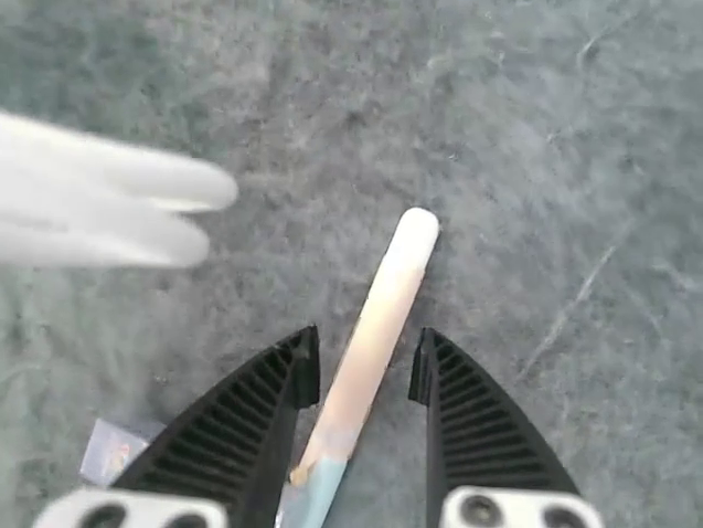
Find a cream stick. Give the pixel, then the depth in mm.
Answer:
(384, 309), 139 mm

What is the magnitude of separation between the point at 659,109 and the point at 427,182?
72 millimetres

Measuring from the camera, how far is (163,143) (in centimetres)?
16.2

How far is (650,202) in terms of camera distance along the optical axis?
5.64 inches

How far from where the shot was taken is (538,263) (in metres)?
0.14

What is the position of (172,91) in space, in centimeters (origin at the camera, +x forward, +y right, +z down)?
(16.4, -5.8, -5.6)

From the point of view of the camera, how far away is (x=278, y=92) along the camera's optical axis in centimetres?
16.0

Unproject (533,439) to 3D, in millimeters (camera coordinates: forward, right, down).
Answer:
(92, 34, 32)

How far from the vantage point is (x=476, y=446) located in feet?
0.30

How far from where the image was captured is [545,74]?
15.1 cm

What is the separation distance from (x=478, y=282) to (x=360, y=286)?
3.5 cm

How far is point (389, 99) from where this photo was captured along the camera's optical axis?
0.509ft

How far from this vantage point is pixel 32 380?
0.16 m

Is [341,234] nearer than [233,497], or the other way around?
[233,497]

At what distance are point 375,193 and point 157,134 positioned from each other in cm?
7.4

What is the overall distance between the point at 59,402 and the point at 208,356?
49 millimetres

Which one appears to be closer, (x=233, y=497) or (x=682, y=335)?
(x=233, y=497)

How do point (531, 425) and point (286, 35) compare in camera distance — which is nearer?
point (531, 425)
